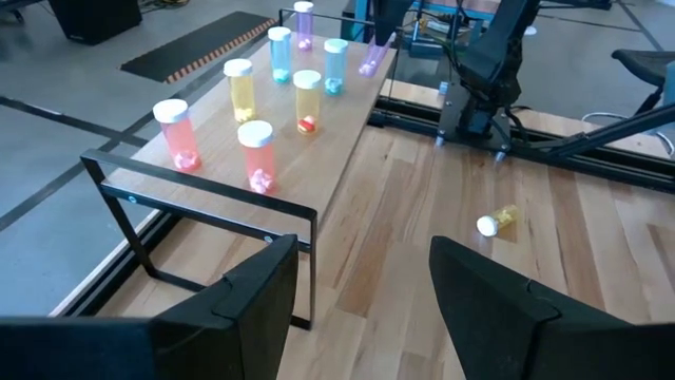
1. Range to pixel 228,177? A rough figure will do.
31 centimeters
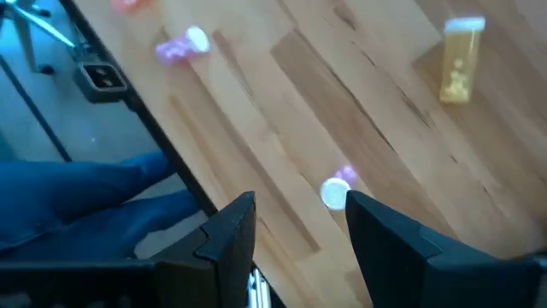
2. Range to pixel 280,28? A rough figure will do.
29 centimeters
